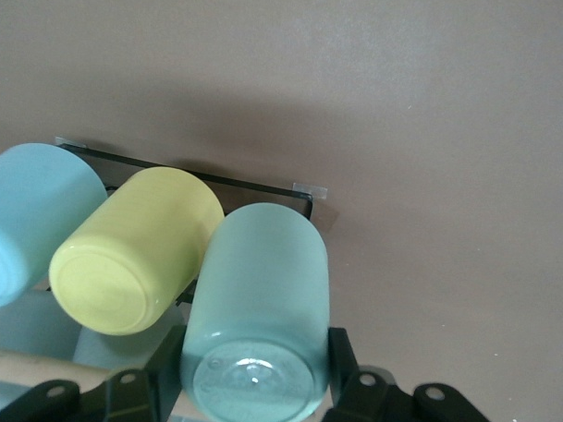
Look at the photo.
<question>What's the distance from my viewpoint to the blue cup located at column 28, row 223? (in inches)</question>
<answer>around 7.1 inches</answer>
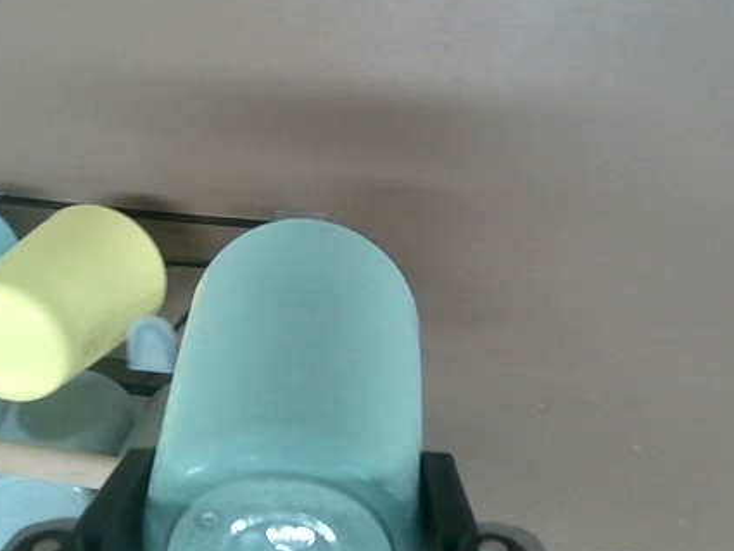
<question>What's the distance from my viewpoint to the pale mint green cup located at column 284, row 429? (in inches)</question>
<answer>around 4.9 inches</answer>
